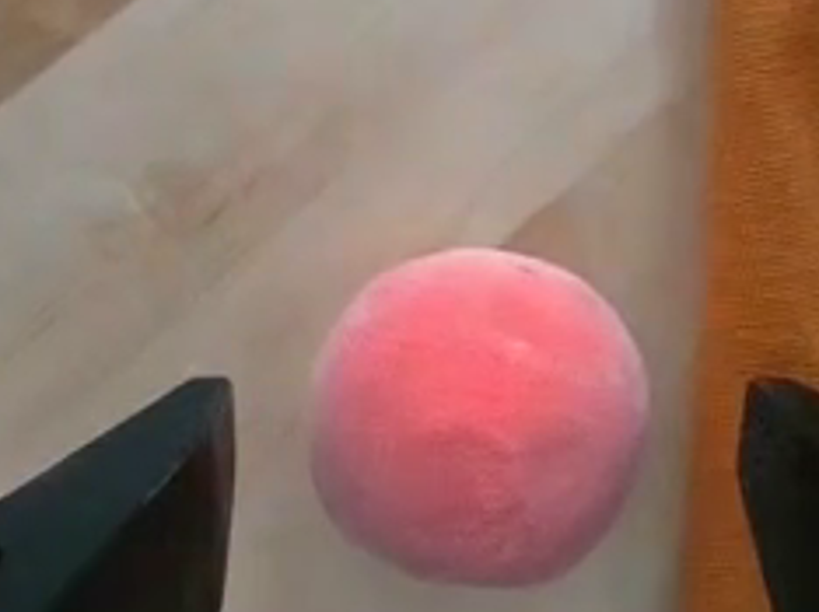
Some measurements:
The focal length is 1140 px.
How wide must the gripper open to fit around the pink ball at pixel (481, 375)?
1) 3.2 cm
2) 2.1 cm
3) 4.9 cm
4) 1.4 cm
1
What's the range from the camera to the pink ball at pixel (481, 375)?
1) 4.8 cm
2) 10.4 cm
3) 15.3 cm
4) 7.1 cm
2
